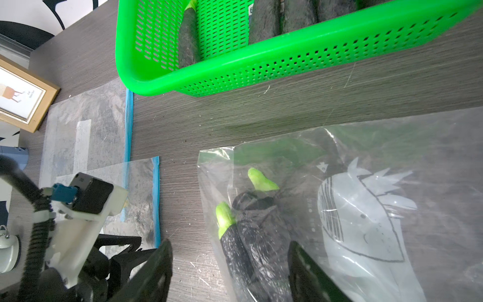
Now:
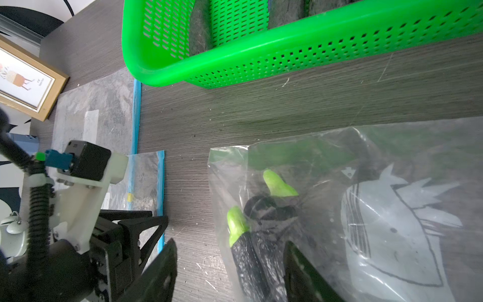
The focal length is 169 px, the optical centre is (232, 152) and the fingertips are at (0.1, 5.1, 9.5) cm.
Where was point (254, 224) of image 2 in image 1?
[239, 214]
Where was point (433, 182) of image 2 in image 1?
[391, 172]
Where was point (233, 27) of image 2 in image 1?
[219, 40]
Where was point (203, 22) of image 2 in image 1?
[191, 36]
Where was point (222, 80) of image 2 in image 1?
[209, 89]
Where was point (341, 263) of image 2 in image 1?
[320, 249]
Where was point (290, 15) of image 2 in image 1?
[267, 31]
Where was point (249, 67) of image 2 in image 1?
[232, 77]
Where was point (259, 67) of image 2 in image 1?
[242, 77]
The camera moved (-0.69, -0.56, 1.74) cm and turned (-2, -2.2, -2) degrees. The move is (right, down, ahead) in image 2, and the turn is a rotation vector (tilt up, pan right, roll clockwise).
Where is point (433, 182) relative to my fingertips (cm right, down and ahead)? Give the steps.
Same point in image 1: (391, 172)
Lens distortion: small
Without the rotation = (391, 172) rotated by (2, 2.2, 2) degrees = (402, 173)
Disparity in x = 402 - 433 = -31 px
Pixels from centre = 402 - 232 = 170 px
Depth = (focal length * move right - pixels from centre * move ahead) / disparity = (169 * (-0.69) - 170 * 1.74) / (-31) = (-116.61 - 295.8) / (-31) = -412.41 / (-31) = 13.3 cm
Right of the camera ~ 15.8 cm
Down from the camera ~ 2.2 cm
From the fingertips = (right, down, depth) - fingertips = (15.8, 2.2, 13.3) - (0.1, 5.1, 9.5) = (15.7, -2.9, 3.8) cm
If I closed now, would that point be between the fingertips? no
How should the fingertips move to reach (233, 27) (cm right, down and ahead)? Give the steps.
Same point in image 1: (219, 40)
Lens distortion: small
Without the rotation = (219, 40) rotated by (2, 2.2, 2) degrees = (229, 31)
Disparity in x = 229 - 233 = -4 px, too small to triangulate
Depth ~ 23.6 cm
Right of the camera ~ 0.2 cm
Down from the camera ~ -16.3 cm
From the fingertips = (right, down, depth) - fingertips = (0.2, -16.3, 23.6) - (0.1, 5.1, 9.5) = (0.1, -21.4, 14.1) cm
If I closed now, would that point be between the fingertips? no
